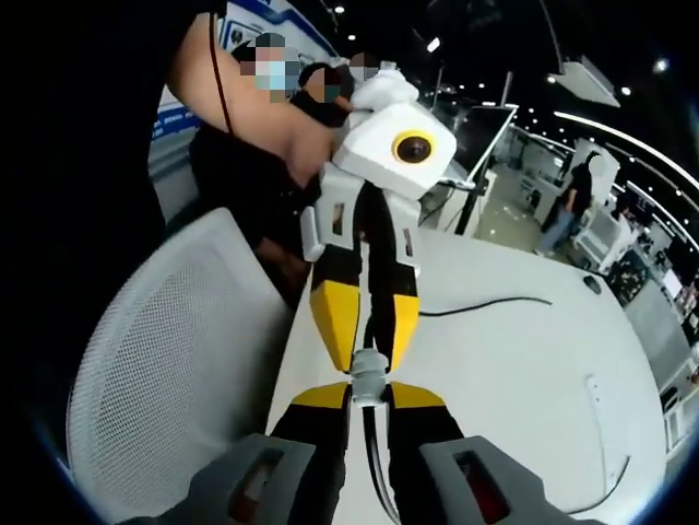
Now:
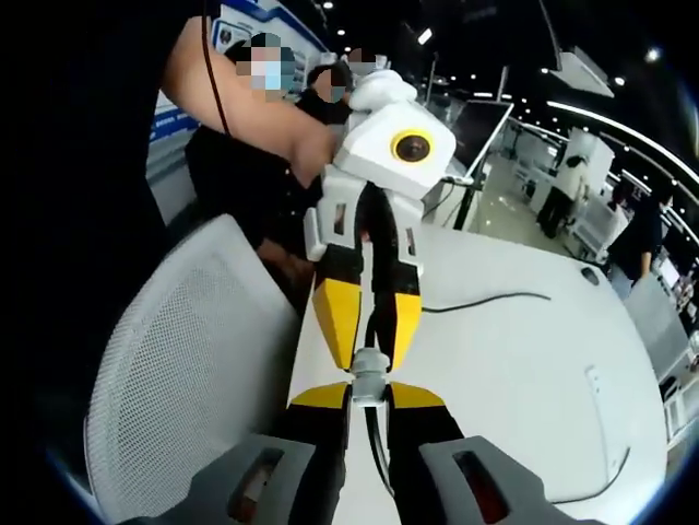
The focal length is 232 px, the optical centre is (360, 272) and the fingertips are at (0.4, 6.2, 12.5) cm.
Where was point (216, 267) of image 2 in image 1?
[210, 260]
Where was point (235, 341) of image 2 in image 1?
[225, 335]
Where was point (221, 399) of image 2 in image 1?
[207, 393]
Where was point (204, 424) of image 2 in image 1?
[189, 417]
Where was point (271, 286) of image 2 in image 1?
[265, 282]
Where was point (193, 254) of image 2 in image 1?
[187, 245]
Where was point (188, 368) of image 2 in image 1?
[175, 359]
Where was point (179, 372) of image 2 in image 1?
[166, 363]
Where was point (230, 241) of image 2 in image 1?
[226, 234]
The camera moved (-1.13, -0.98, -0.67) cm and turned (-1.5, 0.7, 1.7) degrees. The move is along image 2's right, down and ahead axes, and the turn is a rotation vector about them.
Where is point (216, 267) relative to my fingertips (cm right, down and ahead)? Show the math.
Same point in image 1: (210, 260)
Lens distortion: too large to triangulate
Estimated depth: about 25.4 cm
Right of the camera: about -18.2 cm
Down from the camera: about -0.6 cm
Offset = (right, down, depth) - fingertips = (-18.2, -0.6, 25.4) - (0.4, 6.2, 12.5) = (-18.6, -6.8, 12.9) cm
Between the fingers? no
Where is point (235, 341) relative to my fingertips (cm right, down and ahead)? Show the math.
Same point in image 1: (225, 335)
Lens distortion: too large to triangulate
Estimated depth: about 26.7 cm
Right of the camera: about -16.7 cm
Down from the camera: about 9.2 cm
Offset = (right, down, depth) - fingertips = (-16.7, 9.2, 26.7) - (0.4, 6.2, 12.5) = (-17.1, 3.0, 14.2) cm
Between the fingers? no
